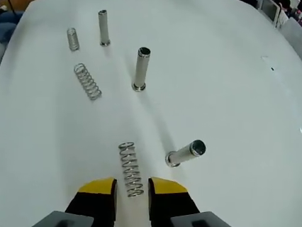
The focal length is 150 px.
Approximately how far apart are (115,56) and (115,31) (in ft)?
0.22

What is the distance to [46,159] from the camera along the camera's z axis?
12.1 centimetres

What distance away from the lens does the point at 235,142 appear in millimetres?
170

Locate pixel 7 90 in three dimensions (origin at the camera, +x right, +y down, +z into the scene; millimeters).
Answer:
(-208, -34, 143)

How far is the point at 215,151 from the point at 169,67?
125mm

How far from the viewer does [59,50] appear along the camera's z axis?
0.617 ft

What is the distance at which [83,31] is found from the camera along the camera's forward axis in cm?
21.6

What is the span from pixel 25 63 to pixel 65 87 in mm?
105

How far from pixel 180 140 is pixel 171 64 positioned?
0.361 feet

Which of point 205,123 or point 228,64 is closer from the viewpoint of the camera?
point 205,123

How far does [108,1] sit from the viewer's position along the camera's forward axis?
11.08 inches

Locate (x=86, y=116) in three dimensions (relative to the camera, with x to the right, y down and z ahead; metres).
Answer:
(-0.069, 0.003, 0.151)

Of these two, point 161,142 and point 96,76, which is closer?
point 161,142

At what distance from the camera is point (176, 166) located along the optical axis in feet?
0.47

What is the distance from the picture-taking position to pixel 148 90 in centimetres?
17.9

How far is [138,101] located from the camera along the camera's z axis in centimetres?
17.0

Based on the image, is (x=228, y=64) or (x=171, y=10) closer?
(x=228, y=64)
